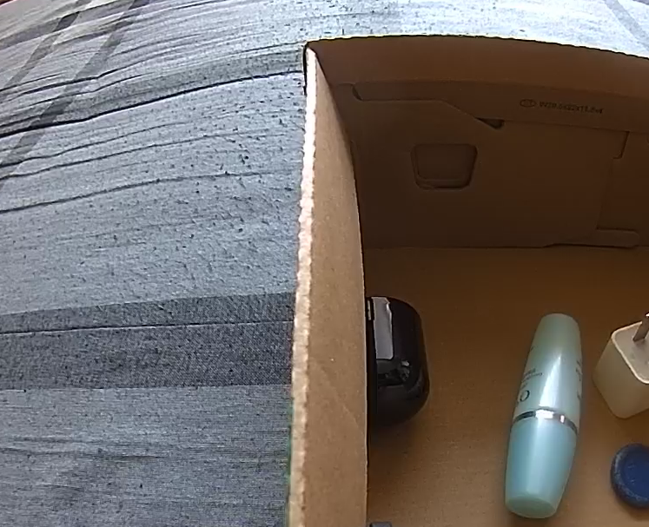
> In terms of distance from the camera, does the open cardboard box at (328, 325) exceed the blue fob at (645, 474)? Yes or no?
No.
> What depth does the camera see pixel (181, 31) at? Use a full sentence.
From where the picture was taken, pixel (181, 31) is about 55.5 cm away.
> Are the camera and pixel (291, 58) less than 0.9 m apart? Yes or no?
Yes.
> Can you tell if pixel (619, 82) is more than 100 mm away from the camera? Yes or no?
Yes.
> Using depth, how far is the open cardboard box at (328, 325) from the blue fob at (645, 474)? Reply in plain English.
Straight-line distance, the open cardboard box at (328, 325) to the blue fob at (645, 474): 15.3 cm.
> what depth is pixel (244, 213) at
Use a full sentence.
The distance between the lens and pixel (244, 213) is 30.9 cm.
